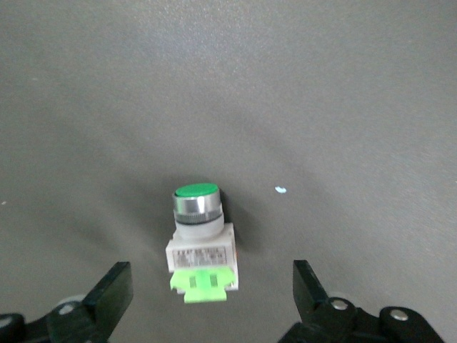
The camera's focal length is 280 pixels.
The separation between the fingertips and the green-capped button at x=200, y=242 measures three centimetres.
